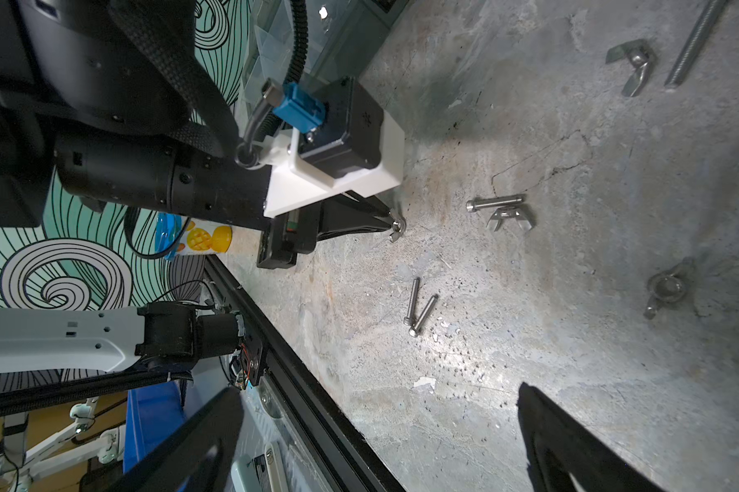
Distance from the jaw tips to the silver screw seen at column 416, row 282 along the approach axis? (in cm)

12.8 cm

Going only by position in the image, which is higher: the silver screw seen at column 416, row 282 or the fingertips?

the silver screw seen at column 416, row 282

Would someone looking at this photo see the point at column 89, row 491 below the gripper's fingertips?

yes

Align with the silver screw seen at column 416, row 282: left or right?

right

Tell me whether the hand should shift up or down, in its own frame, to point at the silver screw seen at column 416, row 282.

down

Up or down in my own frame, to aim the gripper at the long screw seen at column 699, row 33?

up

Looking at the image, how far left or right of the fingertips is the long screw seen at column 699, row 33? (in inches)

5.9 in to the right

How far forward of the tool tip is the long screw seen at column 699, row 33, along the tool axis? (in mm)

92 mm

